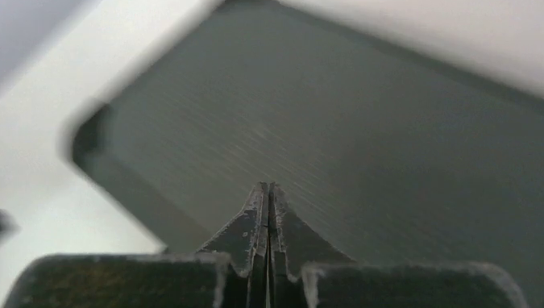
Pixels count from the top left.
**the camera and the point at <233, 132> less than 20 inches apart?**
Yep

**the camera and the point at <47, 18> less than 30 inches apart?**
Yep

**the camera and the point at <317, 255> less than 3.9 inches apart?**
Yep

